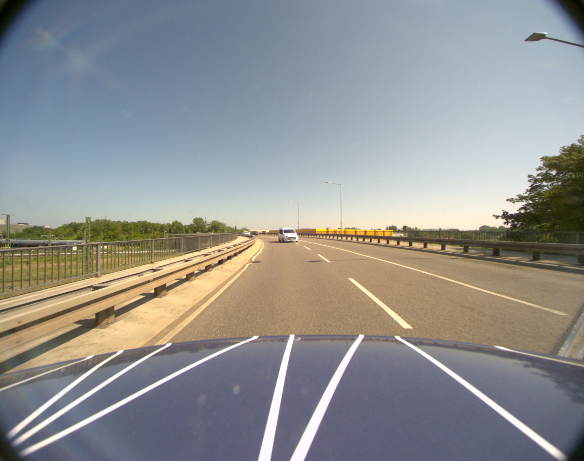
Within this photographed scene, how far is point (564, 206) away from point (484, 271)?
7.22 metres

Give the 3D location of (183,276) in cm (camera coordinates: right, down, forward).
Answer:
(-268, 107, 504)

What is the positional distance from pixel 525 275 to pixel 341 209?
88.2ft

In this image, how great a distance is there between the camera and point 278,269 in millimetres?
8430

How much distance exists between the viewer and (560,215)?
386 inches

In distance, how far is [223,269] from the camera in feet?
26.8

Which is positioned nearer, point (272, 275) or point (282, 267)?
point (272, 275)

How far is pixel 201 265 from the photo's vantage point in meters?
5.78

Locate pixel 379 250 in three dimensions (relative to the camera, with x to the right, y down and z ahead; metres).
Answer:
(5.70, 1.20, 13.53)

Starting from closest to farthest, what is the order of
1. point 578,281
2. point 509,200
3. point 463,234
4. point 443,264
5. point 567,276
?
point 578,281 → point 567,276 → point 443,264 → point 463,234 → point 509,200

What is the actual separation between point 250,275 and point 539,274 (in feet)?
29.9

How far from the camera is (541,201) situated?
12.9 m

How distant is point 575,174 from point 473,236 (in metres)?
4.63

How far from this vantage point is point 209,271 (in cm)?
700

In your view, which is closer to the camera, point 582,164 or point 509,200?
point 582,164

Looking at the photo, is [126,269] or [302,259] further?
[302,259]

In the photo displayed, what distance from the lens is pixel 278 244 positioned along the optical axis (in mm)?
22049

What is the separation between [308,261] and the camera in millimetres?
10159

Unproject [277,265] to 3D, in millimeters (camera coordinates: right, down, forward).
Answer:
(-730, 1519, 9393)

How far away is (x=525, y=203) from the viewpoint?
1564cm

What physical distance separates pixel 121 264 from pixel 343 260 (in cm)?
892

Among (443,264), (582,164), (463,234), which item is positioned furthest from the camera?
(463,234)

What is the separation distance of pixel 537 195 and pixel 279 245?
66.5ft
